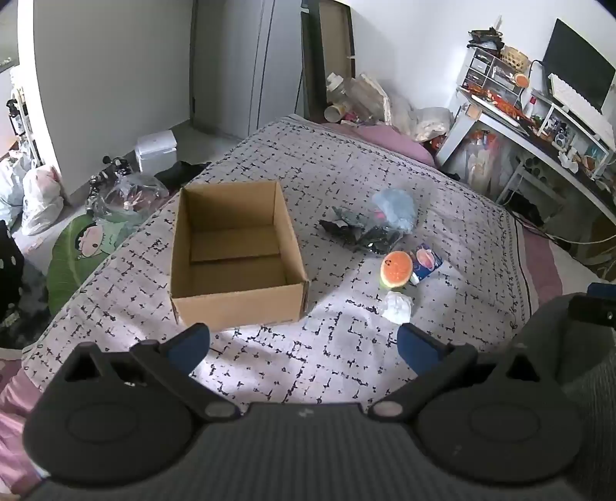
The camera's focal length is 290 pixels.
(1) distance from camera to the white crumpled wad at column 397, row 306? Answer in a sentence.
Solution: In this image, the depth of the white crumpled wad at column 397, row 306 is roughly 38.5 cm.
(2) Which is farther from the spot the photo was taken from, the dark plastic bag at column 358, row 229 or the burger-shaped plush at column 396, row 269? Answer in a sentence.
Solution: Between the dark plastic bag at column 358, row 229 and the burger-shaped plush at column 396, row 269, the greater distance from the camera belongs to the dark plastic bag.
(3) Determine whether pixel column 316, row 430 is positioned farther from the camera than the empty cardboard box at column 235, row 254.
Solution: No.
